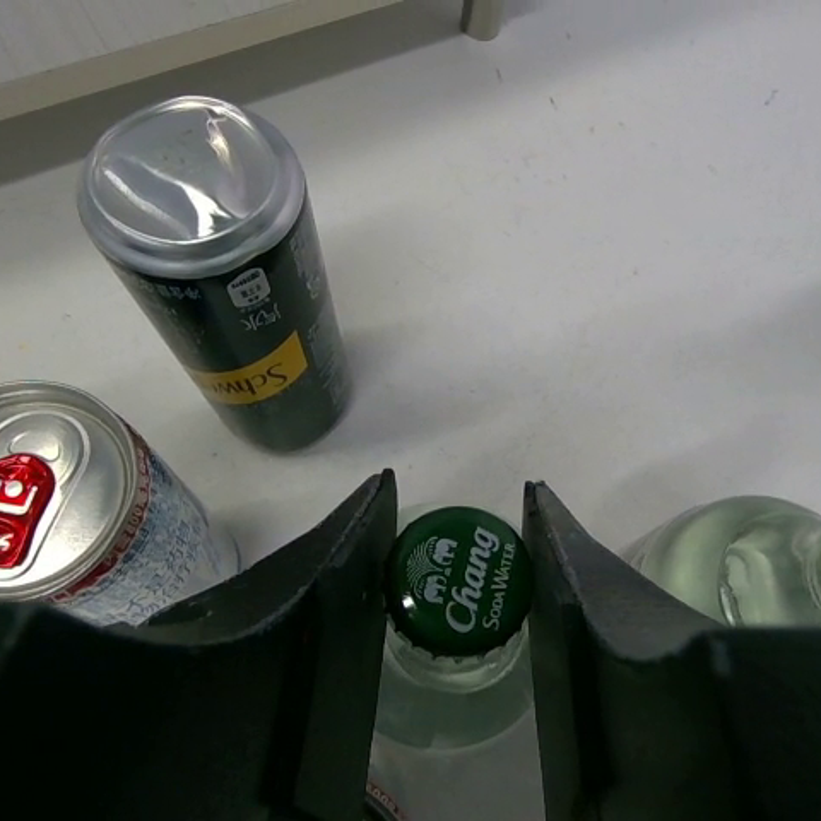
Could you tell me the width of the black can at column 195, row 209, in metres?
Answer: 0.055m.
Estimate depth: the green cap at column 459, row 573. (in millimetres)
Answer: 119mm.
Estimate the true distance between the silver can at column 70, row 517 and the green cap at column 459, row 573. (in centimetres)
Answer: 9.1cm.
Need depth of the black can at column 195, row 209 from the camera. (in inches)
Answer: 6.4in.
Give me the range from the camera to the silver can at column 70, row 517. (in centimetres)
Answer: 14.6cm.
